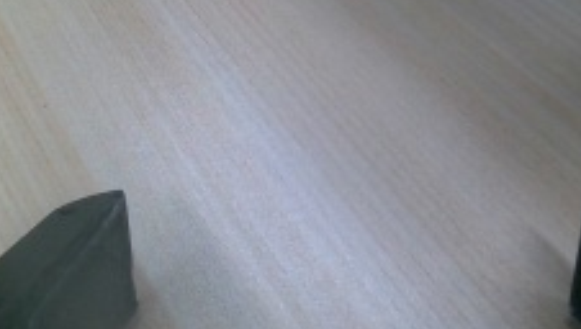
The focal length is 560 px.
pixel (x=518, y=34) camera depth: 5.2 in.
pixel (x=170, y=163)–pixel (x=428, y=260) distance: 2.2 in.
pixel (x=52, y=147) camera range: 4.8 in.
